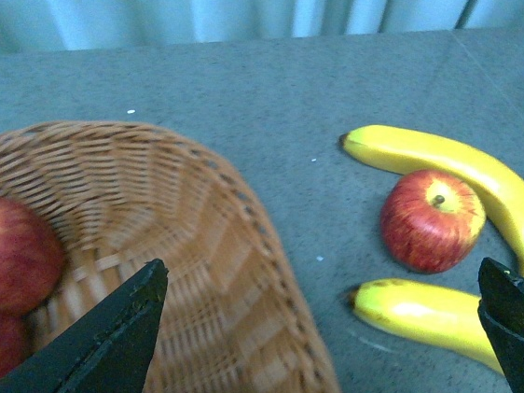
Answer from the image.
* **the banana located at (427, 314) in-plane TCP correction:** Right 8.1 cm and down 11.4 cm
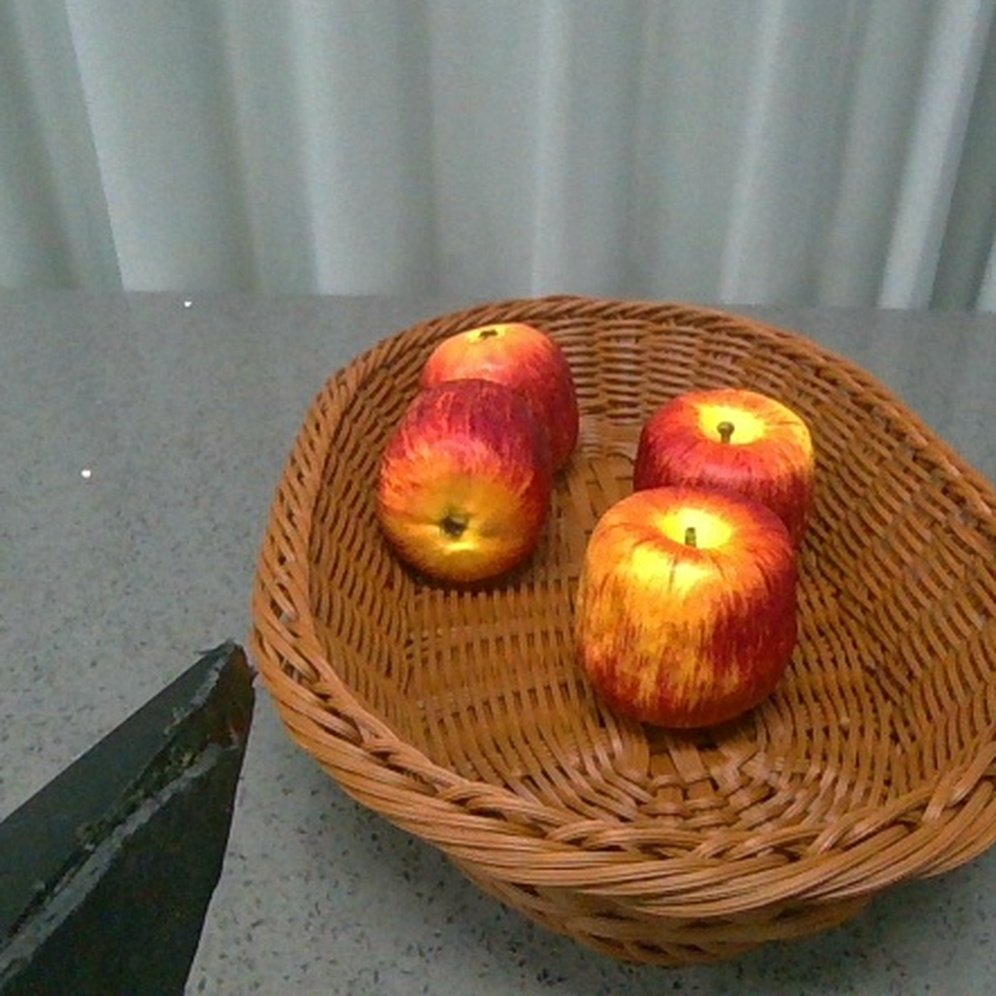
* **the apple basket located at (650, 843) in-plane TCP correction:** Right 1.5 cm and down 8.3 cm
